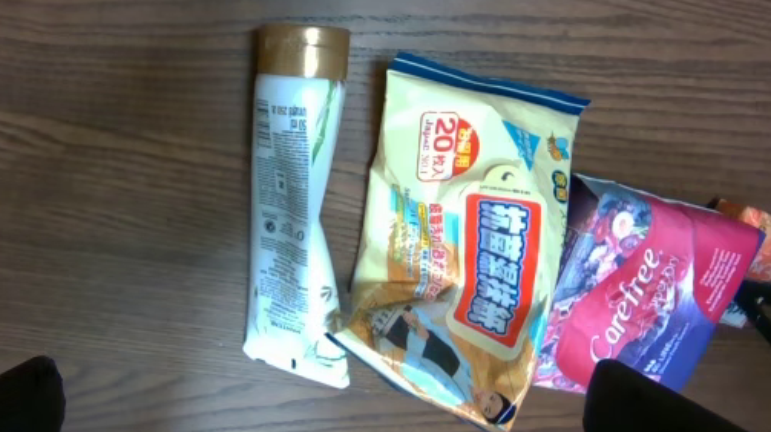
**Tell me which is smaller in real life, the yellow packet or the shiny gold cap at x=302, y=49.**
The shiny gold cap

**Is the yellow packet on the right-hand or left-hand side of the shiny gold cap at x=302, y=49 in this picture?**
Right

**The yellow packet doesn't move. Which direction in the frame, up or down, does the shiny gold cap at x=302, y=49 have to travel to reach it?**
Down

